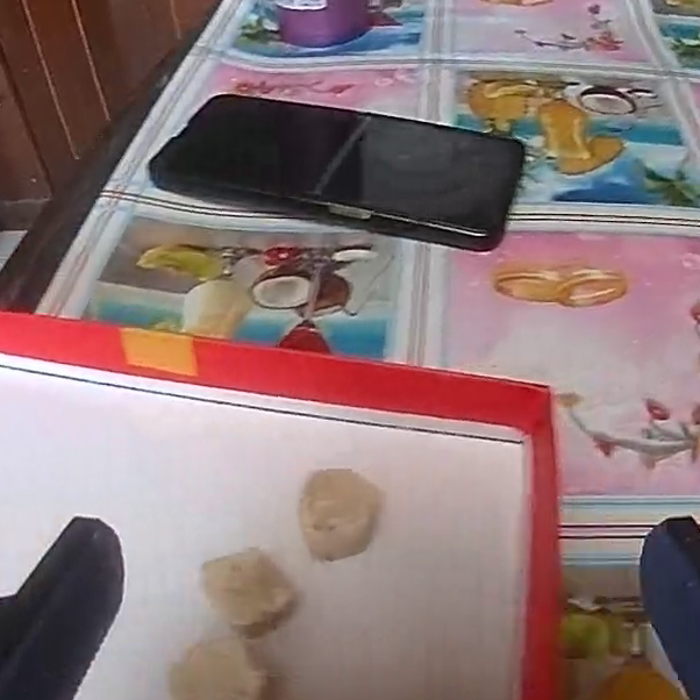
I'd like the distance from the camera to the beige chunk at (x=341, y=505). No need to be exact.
Approx. 199mm

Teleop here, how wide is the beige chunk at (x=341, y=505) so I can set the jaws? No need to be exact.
Approx. 22mm

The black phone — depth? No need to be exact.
Approx. 317mm

